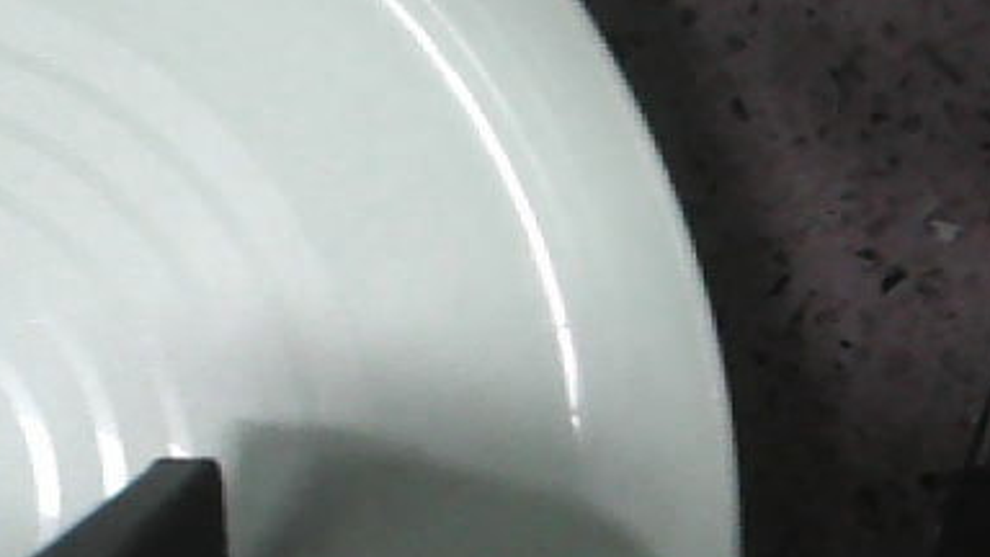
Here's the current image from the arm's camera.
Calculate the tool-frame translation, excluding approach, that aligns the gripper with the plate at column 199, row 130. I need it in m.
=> Left: 0.045 m, up: 0.030 m.
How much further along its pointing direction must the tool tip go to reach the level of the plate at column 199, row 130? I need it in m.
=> Roughly 0.039 m.
